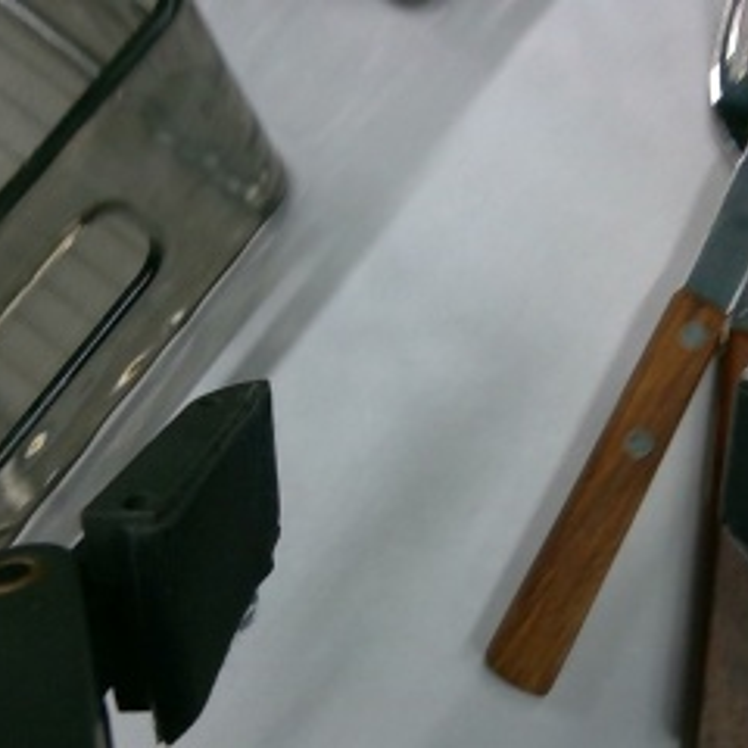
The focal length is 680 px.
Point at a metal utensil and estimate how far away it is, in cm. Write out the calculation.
Location: (571, 565)
Endpoints: (660, 325), (713, 351)
Size in the image = sqrt((713 - 660)^2 + (351 - 325)^2) = 59 px
Physical size: about 1.3 cm
Depth = focal length * physical size / size in the image = 680 * 1.3 / 59 = 15.0 cm
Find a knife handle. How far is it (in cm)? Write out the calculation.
Location: (534, 634)
Endpoints: (512, 683), (703, 301)
Size in the image = sqrt((703 - 512)^2 + (683 - 301)^2) = 427 px
Physical size: about 9.7 cm
Depth = focal length * physical size / size in the image = 680 * 9.7 / 427 = 15.4 cm
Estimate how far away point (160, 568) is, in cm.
6.4
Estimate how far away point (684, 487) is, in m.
0.162
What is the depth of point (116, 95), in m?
0.097
